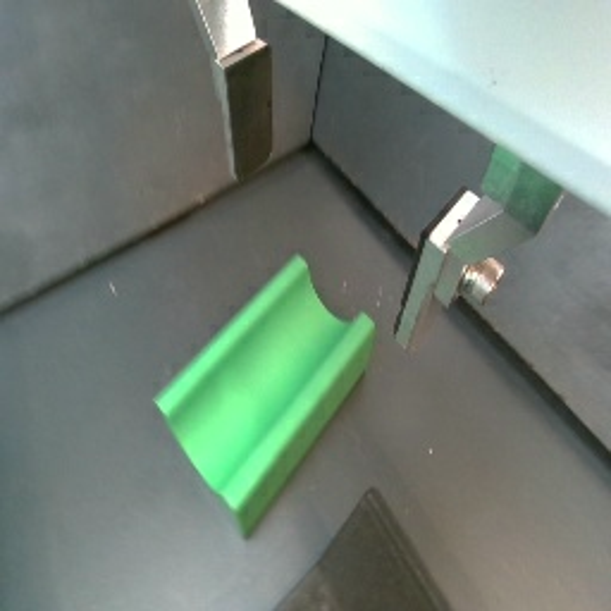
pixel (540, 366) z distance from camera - 212mm
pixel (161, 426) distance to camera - 210mm
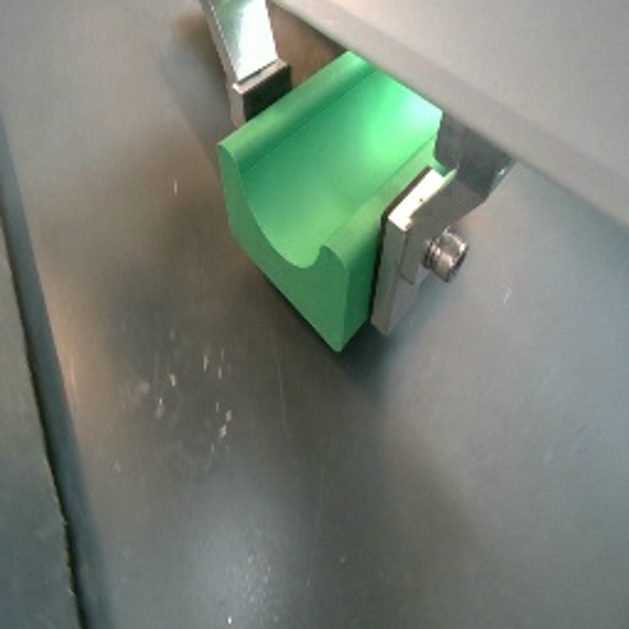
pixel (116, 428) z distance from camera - 133mm
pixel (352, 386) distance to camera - 142mm
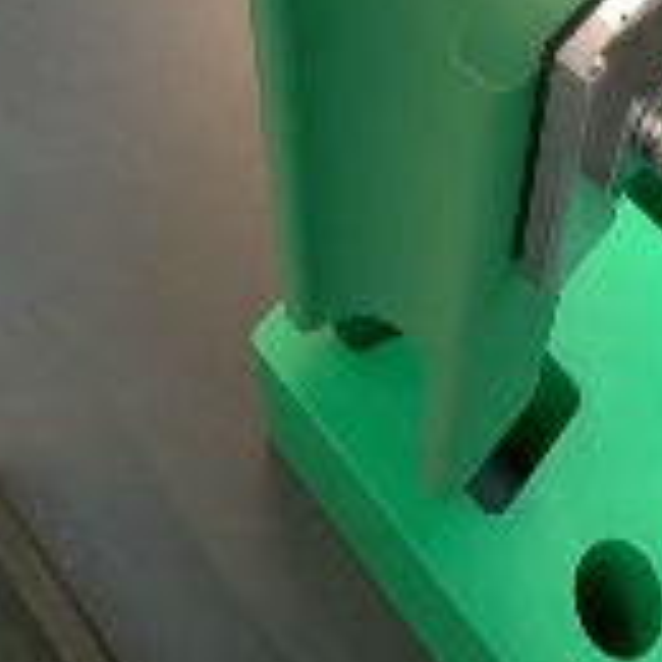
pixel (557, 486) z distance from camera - 201mm
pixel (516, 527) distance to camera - 198mm
